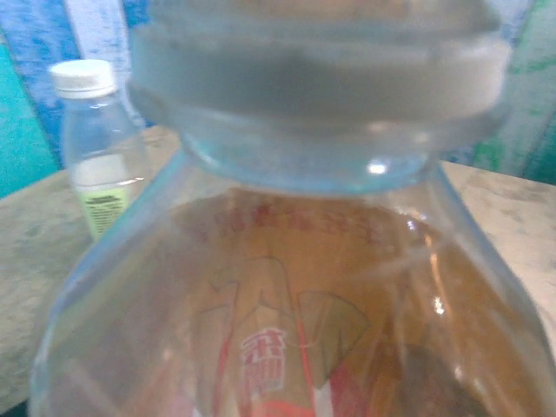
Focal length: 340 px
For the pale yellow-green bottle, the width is 5.6 centimetres.
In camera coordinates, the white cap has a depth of 22.2 centimetres.
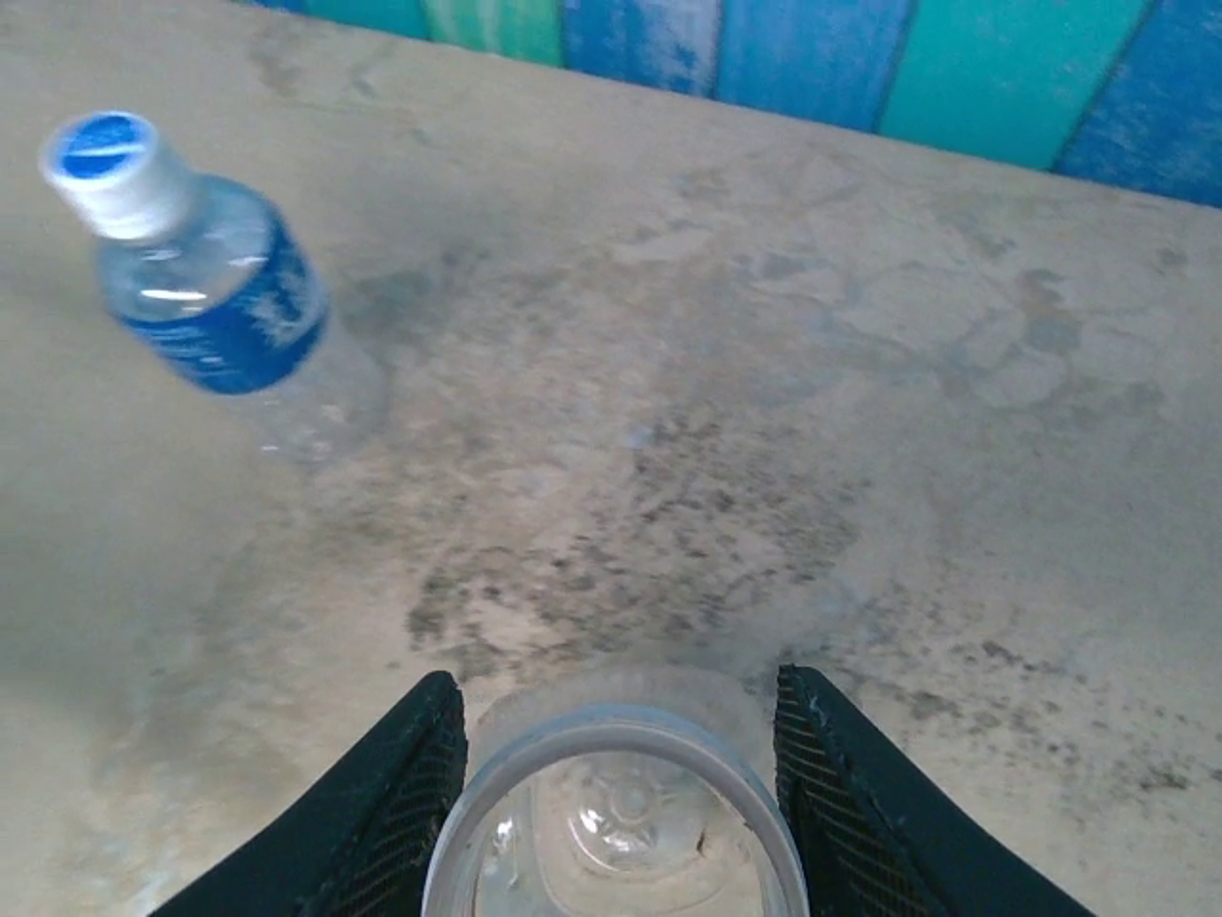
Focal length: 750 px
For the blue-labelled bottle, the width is 6.1 centimetres.
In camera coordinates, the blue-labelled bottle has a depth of 23.6 centimetres.
